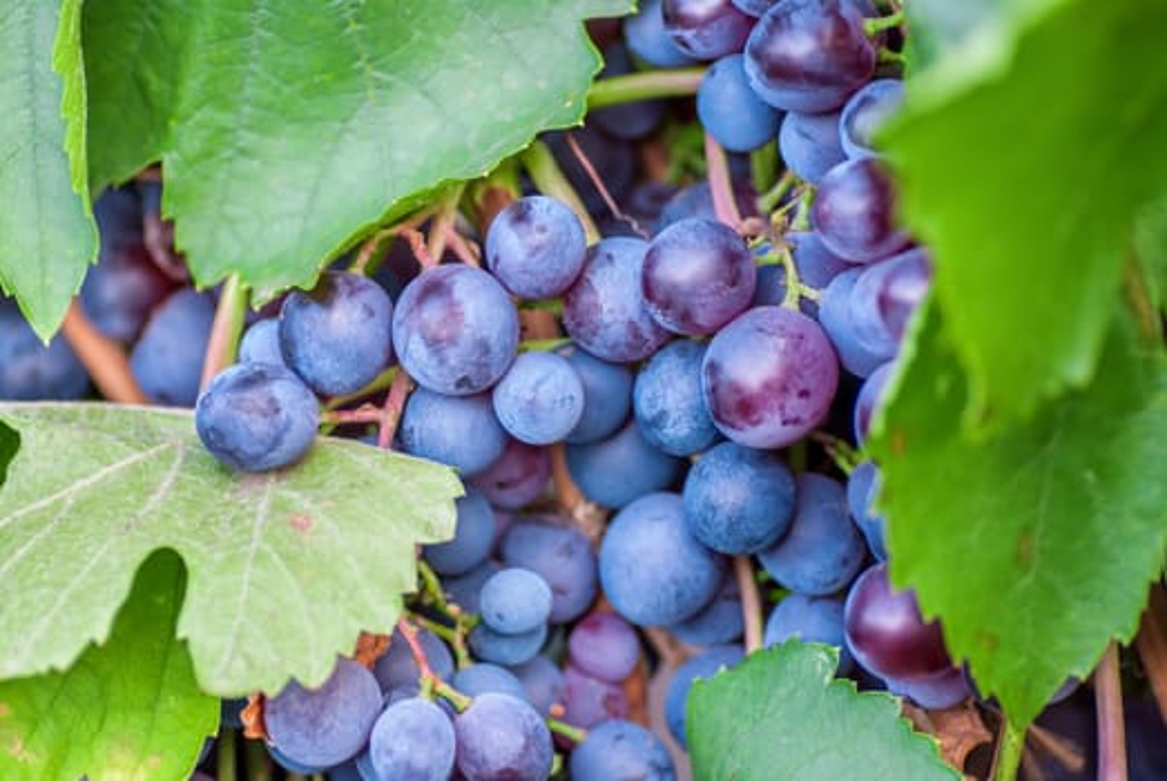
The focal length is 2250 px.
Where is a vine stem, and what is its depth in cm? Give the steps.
Pixel: (226, 329)
Opposite edges: (201, 389), (237, 275)
Size in pixels = √((237 - 201)² + (389 - 275)²) = 120 px
Physical size ≈ 1.5 cm
Distance = focal length · physical size / size in pixels = 2250 · 1.5 / 120 = 28.1 cm
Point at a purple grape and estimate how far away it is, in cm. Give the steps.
Pixel: (770, 378)
Opposite edges: (739, 442), (799, 313)
Size in pixels = √((799 - 739)² + (442 - 313)²) = 142 px
Physical size ≈ 1.6 cm
Distance = focal length · physical size / size in pixels = 2250 · 1.6 / 142 = 25.4 cm
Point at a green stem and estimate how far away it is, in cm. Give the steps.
Pixel: (645, 85)
Opposite edges: (587, 97), (703, 74)
Size in pixels = √((703 - 587)² + (97 - 74)²) = 118 px
Physical size ≈ 1.6 cm
Distance = focal length · physical size / size in pixels = 2250 · 1.6 / 118 = 30.5 cm
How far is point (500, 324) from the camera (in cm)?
26.8
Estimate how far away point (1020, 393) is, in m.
0.204
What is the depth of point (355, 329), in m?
0.271
